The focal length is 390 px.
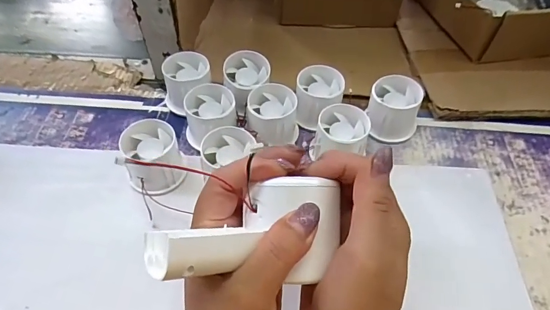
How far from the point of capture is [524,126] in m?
0.439

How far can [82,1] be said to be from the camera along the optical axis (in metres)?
0.616

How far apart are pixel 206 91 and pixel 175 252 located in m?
0.256

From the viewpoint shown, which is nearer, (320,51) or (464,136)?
(464,136)

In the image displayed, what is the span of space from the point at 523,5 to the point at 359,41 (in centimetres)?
22.6

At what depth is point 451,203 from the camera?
14.43 inches

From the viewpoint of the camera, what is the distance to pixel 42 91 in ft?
1.513

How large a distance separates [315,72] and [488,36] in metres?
0.216

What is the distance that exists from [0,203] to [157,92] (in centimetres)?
19.7

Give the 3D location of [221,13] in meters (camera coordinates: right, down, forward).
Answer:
(-0.081, -0.212, 0.577)

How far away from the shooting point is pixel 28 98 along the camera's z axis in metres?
0.453

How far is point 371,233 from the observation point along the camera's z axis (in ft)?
0.629

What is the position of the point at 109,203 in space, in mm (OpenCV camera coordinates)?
(-156, 46, 363)

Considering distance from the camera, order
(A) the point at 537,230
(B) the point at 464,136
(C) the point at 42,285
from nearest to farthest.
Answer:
(C) the point at 42,285 → (A) the point at 537,230 → (B) the point at 464,136

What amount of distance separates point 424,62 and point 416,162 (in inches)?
6.39

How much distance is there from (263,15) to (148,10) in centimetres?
22.8

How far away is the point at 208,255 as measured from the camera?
18.5 centimetres

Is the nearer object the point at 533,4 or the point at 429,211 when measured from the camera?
the point at 429,211

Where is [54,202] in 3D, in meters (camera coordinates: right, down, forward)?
(-0.205, 0.044, 0.358)

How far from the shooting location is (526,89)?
1.518 feet

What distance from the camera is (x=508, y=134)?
429mm

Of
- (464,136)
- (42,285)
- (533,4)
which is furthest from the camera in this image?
(533,4)
